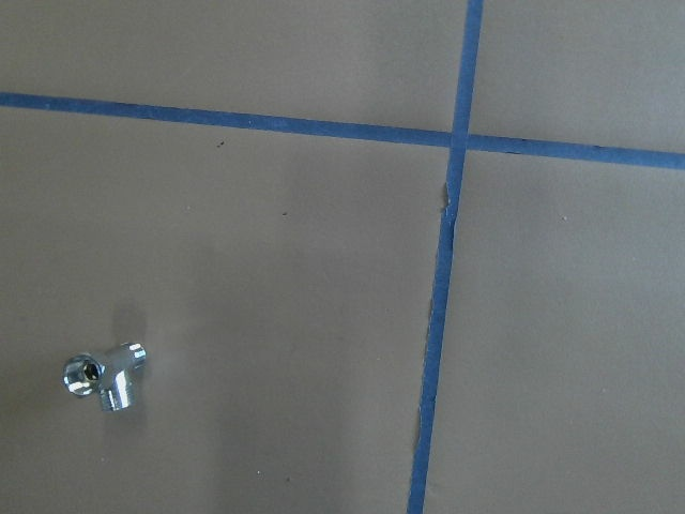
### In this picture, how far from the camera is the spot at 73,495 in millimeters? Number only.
347

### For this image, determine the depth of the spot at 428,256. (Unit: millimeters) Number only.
330

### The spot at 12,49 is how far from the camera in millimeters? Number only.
354

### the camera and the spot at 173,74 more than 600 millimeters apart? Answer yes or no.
no

